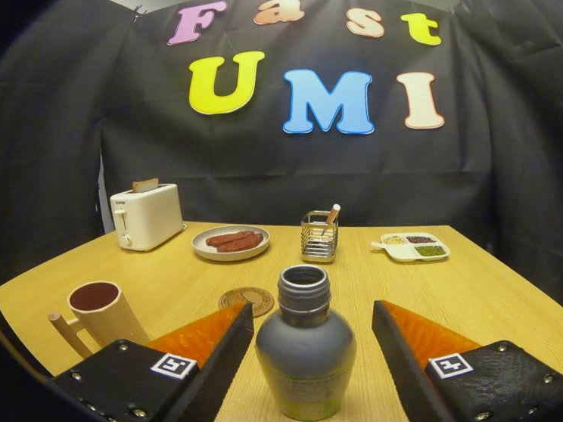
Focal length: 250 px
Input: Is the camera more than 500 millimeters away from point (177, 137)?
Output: Yes.
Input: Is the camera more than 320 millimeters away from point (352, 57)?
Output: Yes.
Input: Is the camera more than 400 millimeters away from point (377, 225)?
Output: Yes.
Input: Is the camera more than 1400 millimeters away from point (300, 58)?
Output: No.
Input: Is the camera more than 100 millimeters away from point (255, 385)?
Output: Yes.
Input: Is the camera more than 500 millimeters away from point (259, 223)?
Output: Yes.
